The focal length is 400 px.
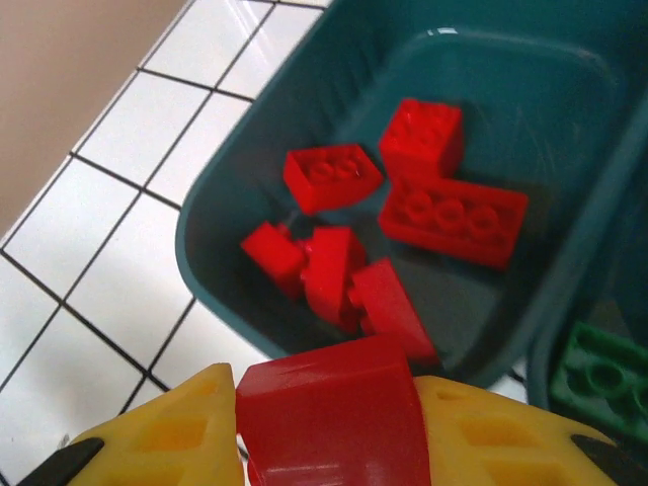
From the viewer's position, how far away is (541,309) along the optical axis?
0.416 feet

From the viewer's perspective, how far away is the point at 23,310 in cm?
29.7

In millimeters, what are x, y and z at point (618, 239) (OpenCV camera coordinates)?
(138, -4, 185)

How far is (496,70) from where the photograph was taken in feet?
0.80

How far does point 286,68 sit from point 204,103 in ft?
0.45

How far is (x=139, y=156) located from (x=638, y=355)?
0.34m

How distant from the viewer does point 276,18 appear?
1.107ft

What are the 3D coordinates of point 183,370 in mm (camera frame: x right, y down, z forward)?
(-83, 73, 238)

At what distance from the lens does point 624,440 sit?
0.15m

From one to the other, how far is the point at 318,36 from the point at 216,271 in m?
0.14

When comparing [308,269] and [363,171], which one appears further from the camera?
[363,171]

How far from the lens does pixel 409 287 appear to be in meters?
0.21

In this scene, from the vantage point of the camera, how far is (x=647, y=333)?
17.1 centimetres

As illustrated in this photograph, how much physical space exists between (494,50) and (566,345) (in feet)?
0.61

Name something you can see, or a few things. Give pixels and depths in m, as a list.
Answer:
- green lego [602,380]: 0.153 m
- red lego [334,410]: 0.074 m

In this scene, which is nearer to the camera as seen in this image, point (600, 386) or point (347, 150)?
point (600, 386)

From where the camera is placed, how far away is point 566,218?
19.3cm

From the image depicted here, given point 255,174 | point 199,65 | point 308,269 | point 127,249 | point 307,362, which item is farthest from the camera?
point 199,65
